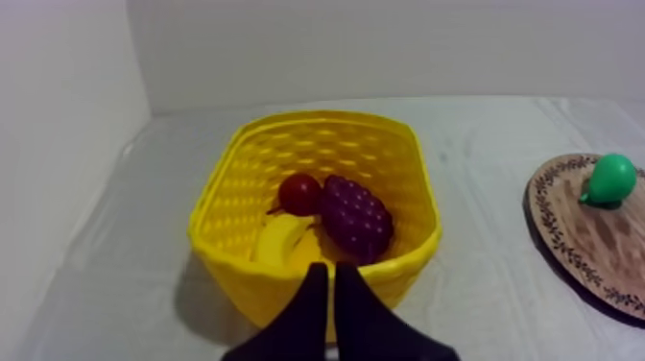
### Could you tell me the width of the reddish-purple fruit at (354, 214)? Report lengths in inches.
Roughly 2.3 inches.

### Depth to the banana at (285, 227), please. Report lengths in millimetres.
Roughly 378 millimetres.

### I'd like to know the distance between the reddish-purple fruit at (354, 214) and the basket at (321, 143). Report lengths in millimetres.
Roughly 98 millimetres.

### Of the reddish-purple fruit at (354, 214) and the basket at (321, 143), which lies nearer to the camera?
The reddish-purple fruit.

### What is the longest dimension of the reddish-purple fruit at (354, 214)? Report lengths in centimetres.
Roughly 8.7 centimetres.

